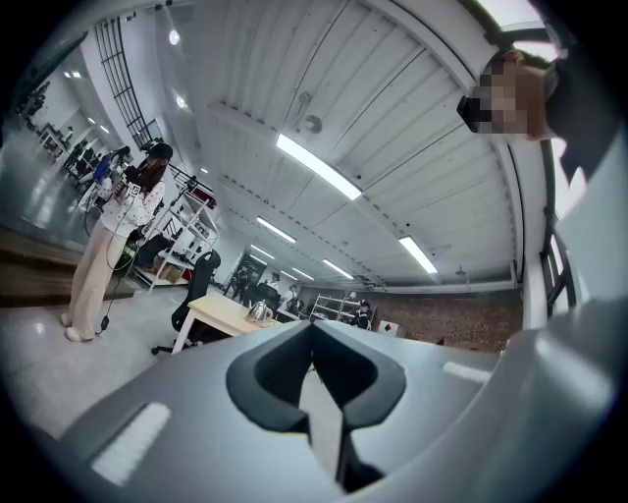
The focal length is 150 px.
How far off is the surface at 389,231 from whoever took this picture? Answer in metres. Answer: Approx. 1.704 metres.
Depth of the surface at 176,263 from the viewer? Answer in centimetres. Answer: Approx. 185.9 centimetres.
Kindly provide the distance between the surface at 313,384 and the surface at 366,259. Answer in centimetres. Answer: Approx. 230.8 centimetres.
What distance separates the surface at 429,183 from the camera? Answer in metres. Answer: Approx. 1.102 metres.
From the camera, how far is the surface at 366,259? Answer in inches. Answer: Approx. 113.8 inches.
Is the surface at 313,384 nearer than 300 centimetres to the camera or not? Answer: Yes.
